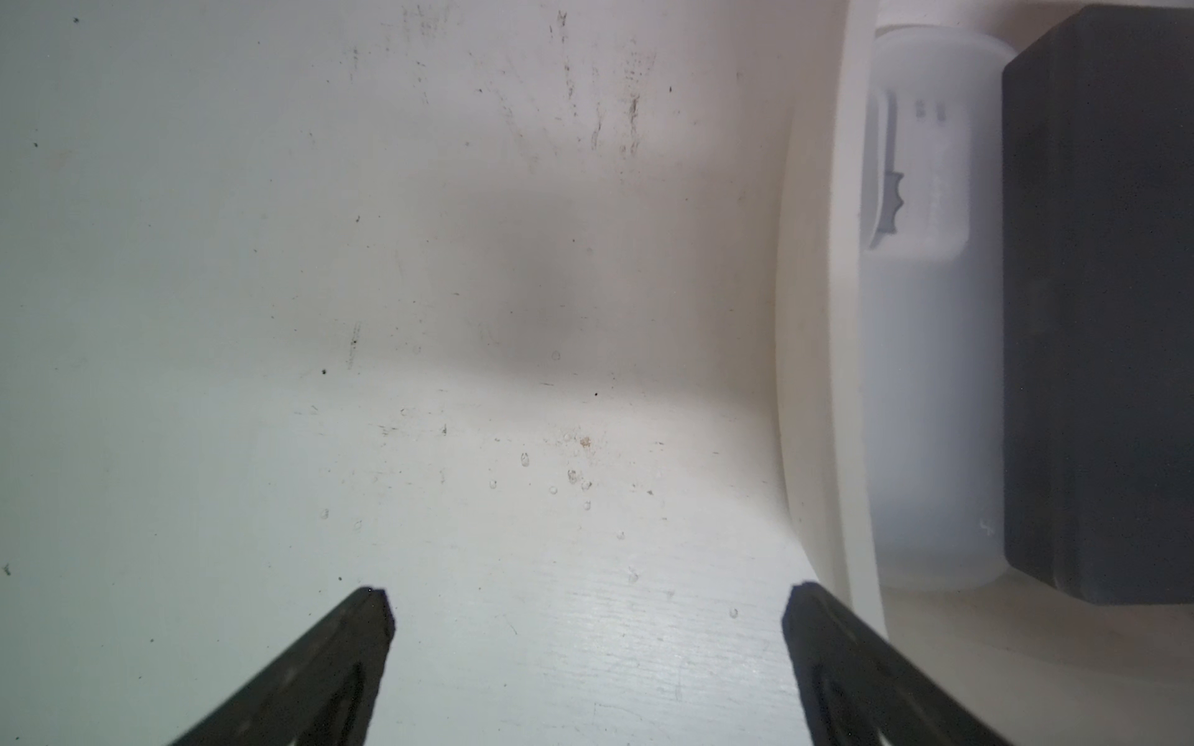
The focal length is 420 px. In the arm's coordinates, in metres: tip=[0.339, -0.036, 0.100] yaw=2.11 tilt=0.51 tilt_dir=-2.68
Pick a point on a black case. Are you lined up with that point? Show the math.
Black case: at (1076, 514)
Going straight down, the gripper lands at: (582, 499)
Error right in the image ≈ 0.170 m
Error up in the image ≈ 0.006 m (as if seen from straight overhead; perspective puts the point's pixel below the landing spot)
Image right, in the arm's axes = (cos(yaw), sin(yaw)) = (cos(2.11), sin(2.11)) = (-0.513, 0.858)
Image up, in the arm's axes = (-sin(yaw), cos(yaw)) = (-0.858, -0.513)
Move = error right × image right + error up × image up = 0.170 × (-0.513, 0.858) + 0.006 × (-0.858, -0.513) = (-0.092, 0.143) m
Target = tip + move = (0.339, -0.036) + (-0.092, 0.143) = (0.247, 0.107) m
Distance to move = √((-0.092)² + 0.143²) = 0.170 m
Lined up (within 0.02 m)? 0.170 ≥ 0.02, so no
